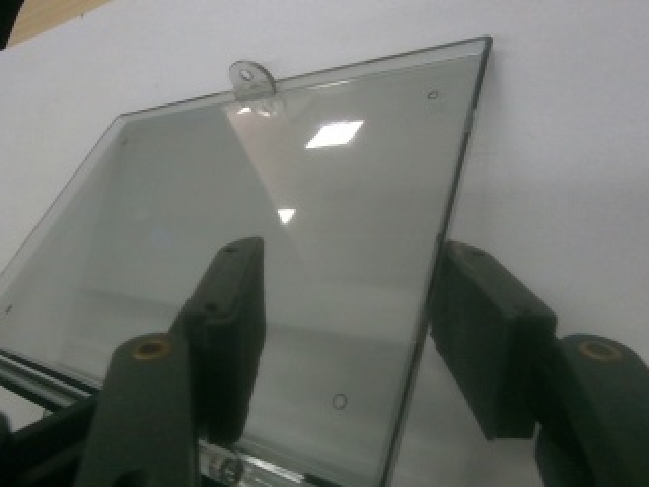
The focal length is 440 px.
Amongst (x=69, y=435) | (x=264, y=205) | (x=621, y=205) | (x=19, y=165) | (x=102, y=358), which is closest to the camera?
(x=69, y=435)

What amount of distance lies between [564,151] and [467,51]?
4.5 centimetres

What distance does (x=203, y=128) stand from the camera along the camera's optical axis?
192 millimetres

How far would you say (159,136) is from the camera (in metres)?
0.208

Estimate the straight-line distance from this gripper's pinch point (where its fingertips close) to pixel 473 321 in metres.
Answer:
0.041

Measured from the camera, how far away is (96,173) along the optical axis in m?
0.228

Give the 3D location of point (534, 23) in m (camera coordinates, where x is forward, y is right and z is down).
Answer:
(0.128, 0.060, -0.063)

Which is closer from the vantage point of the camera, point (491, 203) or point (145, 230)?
point (491, 203)

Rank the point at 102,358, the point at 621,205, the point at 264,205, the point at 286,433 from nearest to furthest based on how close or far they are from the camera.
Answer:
the point at 621,205 → the point at 286,433 → the point at 264,205 → the point at 102,358

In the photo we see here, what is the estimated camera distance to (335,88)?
0.159m

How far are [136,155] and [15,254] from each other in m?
0.109

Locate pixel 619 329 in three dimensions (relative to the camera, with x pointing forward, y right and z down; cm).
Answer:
(9.8, 6.5, 1.9)

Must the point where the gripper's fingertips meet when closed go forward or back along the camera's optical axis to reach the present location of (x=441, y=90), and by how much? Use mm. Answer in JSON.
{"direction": "forward", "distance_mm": 25}

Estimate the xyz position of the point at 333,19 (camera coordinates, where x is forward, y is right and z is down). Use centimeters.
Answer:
(16.9, 0.3, -8.6)

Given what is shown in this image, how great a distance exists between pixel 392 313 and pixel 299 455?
0.049 m

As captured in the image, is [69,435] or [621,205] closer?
[69,435]

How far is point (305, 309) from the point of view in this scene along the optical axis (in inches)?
5.51

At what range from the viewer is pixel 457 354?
0.274ft

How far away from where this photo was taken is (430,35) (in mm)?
144

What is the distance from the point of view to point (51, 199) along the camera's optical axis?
0.246 meters

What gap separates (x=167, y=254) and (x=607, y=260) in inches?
5.99

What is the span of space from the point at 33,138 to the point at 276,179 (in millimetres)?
214

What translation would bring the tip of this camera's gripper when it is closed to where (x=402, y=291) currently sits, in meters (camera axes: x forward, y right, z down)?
(0.013, 0.017, 0.005)

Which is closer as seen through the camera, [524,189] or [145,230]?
[524,189]

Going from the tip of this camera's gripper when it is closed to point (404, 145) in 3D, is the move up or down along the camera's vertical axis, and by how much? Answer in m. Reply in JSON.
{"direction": "up", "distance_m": 0.039}

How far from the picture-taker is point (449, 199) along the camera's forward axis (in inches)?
4.97

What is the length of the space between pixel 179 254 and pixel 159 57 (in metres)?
0.116
